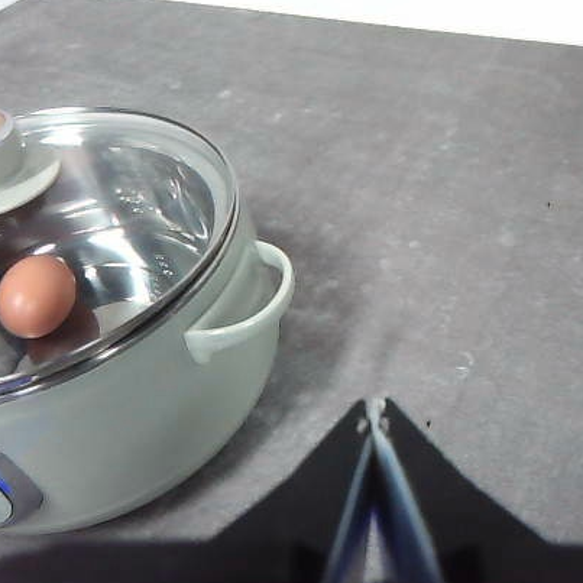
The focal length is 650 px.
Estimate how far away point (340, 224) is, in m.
0.544
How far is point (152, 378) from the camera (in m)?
0.309
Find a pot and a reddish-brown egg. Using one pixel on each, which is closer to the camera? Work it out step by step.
Pot: pixel (117, 392), depth ≈ 30.0 cm
Reddish-brown egg: pixel (38, 297), depth ≈ 38.7 cm
Depths: 30.0 < 38.7
Closer: pot
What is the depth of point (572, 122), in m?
0.625
